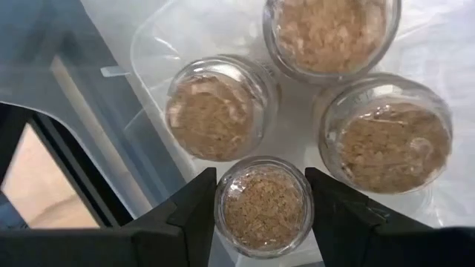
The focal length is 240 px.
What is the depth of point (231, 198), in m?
0.081
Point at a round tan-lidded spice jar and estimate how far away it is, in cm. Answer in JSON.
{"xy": [264, 200], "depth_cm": 7.9}
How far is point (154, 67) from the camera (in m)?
0.149
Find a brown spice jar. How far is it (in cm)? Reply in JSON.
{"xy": [395, 142], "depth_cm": 6.9}
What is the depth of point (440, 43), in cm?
11.0
